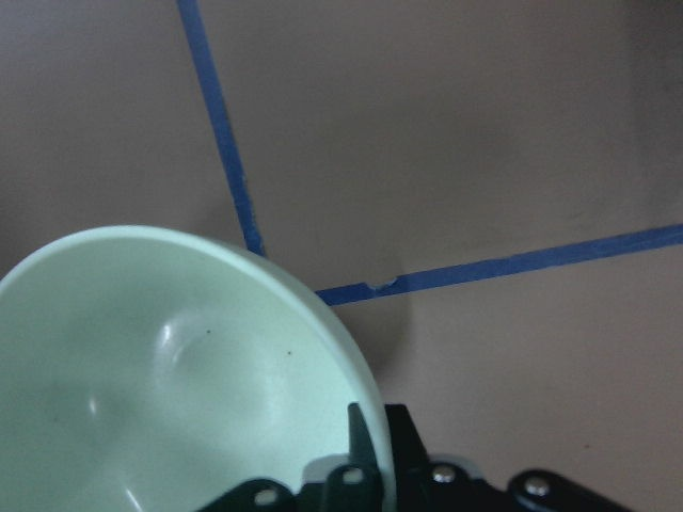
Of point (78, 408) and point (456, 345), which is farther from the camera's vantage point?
point (456, 345)

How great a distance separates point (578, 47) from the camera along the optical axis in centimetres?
21.8

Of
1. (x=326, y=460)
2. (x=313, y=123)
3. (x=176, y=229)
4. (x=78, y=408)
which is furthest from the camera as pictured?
(x=176, y=229)

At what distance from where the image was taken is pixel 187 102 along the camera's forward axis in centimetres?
25.0

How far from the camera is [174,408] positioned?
21.1 cm

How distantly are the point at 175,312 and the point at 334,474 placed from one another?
11.1 centimetres

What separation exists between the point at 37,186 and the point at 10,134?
0.100ft

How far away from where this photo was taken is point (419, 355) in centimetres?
26.5

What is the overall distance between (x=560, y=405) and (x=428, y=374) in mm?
71

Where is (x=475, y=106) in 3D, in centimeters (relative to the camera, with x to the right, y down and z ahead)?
(5.9, -6.8, 23.0)

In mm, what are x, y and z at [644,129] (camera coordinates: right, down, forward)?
(134, -56, 222)

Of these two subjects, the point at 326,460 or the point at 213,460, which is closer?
the point at 326,460

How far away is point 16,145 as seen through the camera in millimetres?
270

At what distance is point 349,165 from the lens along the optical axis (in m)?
0.25

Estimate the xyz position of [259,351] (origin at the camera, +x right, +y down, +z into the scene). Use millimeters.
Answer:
(-37, 41, 205)

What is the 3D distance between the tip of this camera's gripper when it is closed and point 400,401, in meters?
0.12

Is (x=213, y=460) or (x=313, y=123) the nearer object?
(x=213, y=460)

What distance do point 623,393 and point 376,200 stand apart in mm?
162

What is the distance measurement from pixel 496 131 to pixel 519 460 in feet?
0.58

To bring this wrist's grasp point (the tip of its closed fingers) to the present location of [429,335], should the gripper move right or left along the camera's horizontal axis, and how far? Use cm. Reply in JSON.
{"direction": "right", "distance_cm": 3.2}

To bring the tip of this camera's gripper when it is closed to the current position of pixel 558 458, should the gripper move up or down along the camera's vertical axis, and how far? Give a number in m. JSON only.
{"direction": "down", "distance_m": 0.052}

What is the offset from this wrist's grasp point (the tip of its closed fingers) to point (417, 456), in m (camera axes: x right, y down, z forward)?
(0.007, -0.009, -0.036)

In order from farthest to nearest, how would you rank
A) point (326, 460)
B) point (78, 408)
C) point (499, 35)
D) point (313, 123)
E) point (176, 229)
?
point (176, 229) > point (313, 123) > point (499, 35) > point (78, 408) > point (326, 460)

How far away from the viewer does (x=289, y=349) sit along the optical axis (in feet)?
0.65

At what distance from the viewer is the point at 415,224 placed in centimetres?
24.8

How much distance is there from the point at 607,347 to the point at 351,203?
5.86 inches

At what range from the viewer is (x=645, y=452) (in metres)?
0.26
